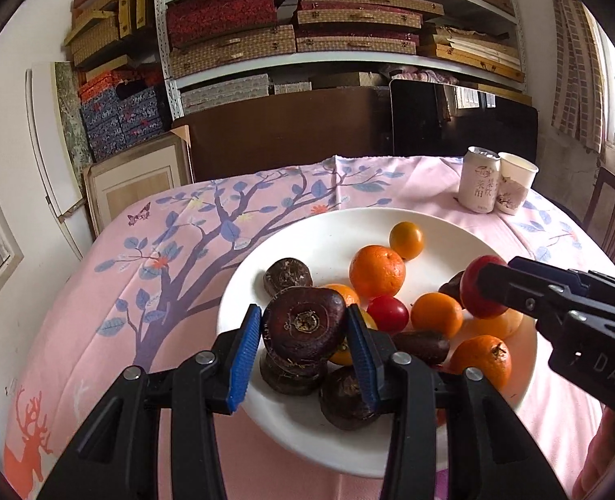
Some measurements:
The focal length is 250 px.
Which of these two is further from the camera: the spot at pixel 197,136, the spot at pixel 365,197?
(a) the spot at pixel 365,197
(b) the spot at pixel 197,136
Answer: b
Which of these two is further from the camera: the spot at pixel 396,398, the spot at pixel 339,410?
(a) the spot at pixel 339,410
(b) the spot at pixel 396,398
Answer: a
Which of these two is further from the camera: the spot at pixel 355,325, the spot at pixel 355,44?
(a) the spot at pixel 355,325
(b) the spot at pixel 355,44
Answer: b
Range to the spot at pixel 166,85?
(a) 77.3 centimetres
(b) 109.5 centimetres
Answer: a
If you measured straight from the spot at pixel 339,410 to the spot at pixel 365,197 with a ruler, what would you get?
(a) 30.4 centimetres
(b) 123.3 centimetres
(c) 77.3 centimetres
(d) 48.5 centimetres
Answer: a
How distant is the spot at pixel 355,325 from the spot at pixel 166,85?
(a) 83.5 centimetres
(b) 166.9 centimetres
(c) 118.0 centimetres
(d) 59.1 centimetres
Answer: c
